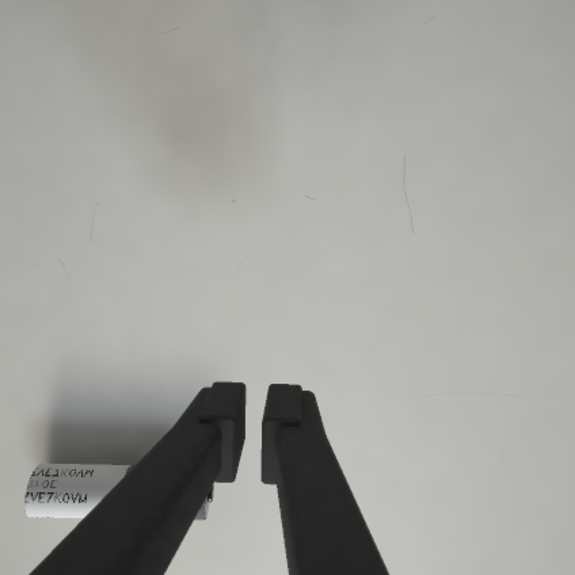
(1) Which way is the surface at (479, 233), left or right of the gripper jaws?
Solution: right
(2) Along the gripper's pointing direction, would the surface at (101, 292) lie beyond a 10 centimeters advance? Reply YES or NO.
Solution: NO
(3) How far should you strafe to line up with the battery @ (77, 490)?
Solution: left by 5.4 centimeters
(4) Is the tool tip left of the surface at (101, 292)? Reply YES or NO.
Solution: NO
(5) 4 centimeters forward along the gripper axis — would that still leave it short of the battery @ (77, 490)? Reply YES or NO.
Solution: NO
